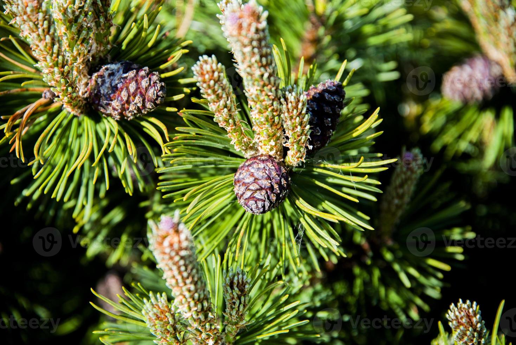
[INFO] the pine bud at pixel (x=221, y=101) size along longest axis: 4.3 cm
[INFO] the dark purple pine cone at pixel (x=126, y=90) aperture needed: 2.4 cm
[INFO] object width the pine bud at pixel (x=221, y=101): 1.1 cm
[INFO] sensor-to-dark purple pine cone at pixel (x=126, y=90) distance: 24.1 cm
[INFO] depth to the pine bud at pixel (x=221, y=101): 22.4 cm
